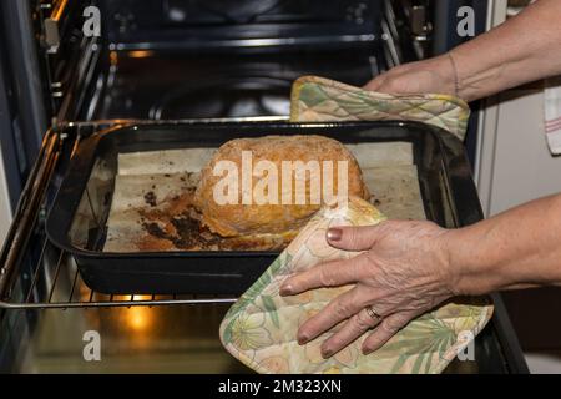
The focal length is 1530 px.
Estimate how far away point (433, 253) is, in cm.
140.1
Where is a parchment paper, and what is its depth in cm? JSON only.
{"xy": [183, 177], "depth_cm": 167.8}
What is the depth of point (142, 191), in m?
1.66
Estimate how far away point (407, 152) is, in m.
1.68
